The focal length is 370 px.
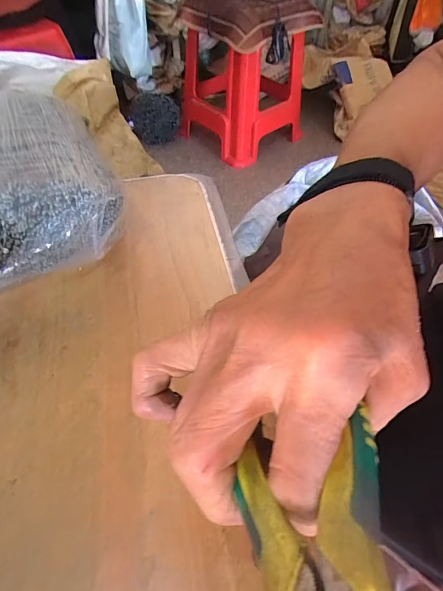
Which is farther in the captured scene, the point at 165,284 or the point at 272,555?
the point at 165,284

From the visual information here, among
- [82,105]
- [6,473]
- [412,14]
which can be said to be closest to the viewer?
[6,473]

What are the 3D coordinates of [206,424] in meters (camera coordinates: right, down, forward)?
(-0.005, 0.042, 0.120)

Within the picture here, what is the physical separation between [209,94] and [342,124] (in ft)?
2.117

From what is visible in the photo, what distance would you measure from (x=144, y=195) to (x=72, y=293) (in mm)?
132

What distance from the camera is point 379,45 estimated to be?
1870 mm

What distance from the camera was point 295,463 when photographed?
0.111m

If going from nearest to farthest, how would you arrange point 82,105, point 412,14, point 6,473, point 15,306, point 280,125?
point 6,473 → point 15,306 → point 82,105 → point 280,125 → point 412,14

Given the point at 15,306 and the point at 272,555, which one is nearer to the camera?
the point at 272,555

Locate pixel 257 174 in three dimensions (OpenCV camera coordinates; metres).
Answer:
(0.144, -0.476, 1.454)

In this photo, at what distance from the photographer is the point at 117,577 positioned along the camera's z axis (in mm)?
180

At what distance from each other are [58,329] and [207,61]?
2.151m

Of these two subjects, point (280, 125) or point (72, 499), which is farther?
point (280, 125)

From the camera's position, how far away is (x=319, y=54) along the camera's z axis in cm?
188.8

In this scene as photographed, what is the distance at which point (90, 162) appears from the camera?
11.37 inches

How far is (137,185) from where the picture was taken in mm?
376

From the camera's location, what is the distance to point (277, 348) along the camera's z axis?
0.118 m

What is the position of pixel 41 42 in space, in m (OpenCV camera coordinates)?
(-0.564, -0.792, 1.155)

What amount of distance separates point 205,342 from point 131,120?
5.455 feet

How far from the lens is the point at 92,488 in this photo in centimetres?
20.3

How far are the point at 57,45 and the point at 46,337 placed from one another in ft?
4.257

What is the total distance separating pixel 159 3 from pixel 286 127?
87.3 centimetres

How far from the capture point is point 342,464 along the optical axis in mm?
111
